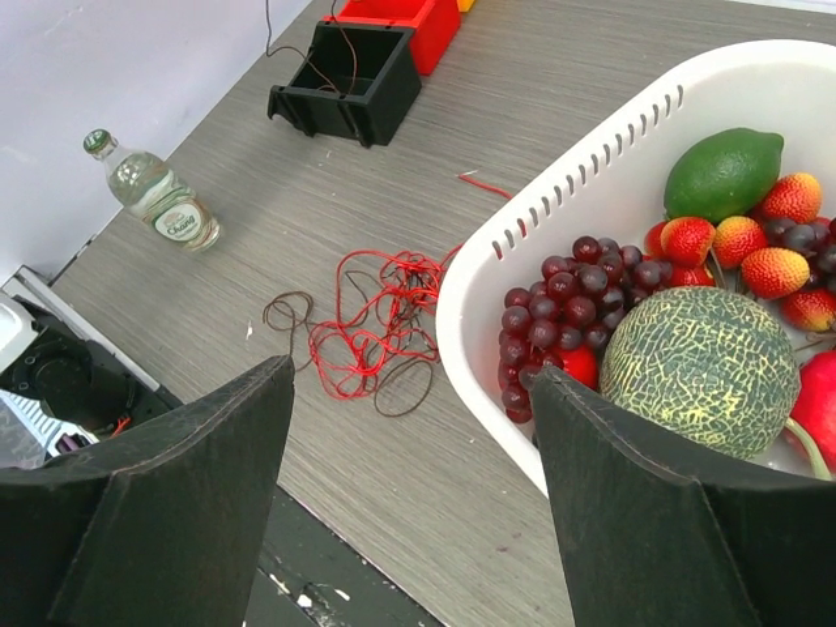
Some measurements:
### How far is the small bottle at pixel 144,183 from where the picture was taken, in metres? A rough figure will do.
Around 0.53 m

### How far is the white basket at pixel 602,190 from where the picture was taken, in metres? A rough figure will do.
Around 0.38 m

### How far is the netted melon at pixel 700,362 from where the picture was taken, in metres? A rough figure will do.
Around 0.29 m

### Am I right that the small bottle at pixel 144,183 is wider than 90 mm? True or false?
False

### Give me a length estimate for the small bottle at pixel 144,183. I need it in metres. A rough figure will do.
Around 0.17 m

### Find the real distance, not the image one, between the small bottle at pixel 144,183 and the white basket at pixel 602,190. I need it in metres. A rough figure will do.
Around 0.45 m

